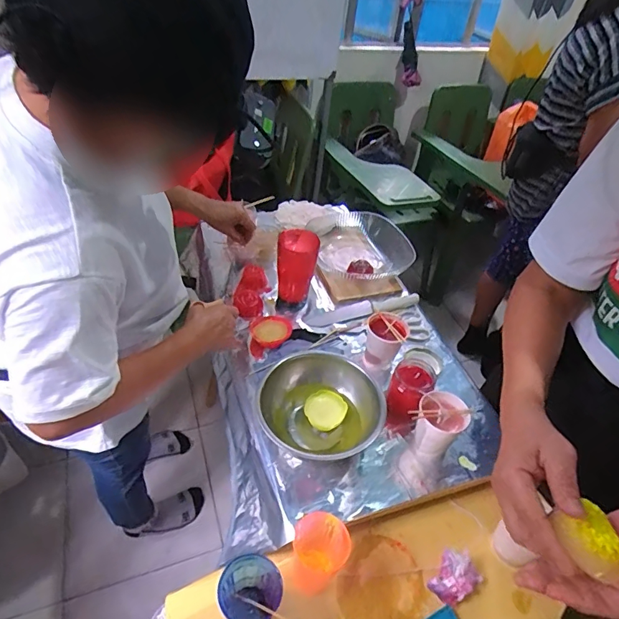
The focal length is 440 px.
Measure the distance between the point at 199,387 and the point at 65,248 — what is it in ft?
3.525

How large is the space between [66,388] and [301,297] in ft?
1.606

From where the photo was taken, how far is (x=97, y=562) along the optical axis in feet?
3.813

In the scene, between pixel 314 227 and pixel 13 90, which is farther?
pixel 314 227

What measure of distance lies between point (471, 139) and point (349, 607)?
6.225ft

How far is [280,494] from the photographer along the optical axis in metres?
0.630

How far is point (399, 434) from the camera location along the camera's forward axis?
0.721 meters

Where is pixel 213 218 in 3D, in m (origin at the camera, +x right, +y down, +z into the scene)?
(-0.188, -0.179, 0.869)

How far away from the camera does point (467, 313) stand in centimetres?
194.9

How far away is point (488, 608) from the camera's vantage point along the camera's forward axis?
581 millimetres

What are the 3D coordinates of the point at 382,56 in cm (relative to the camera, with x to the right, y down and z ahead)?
(27.5, -95.3, 167.1)

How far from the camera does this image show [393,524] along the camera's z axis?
657 millimetres

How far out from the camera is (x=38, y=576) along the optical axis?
3.646 ft

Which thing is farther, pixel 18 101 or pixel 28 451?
pixel 28 451

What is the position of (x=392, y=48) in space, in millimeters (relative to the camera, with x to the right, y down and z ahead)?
(310, -978, 1667)

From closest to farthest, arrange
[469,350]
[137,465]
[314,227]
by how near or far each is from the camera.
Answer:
[137,465]
[314,227]
[469,350]

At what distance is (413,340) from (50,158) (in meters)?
0.659

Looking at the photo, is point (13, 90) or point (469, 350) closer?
point (13, 90)

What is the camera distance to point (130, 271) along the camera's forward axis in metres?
0.564

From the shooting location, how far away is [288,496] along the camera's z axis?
0.626 m

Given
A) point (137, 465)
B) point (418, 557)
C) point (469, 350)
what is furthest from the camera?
point (469, 350)

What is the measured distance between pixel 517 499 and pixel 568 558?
5.5 cm

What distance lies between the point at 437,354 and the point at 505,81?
1526 mm
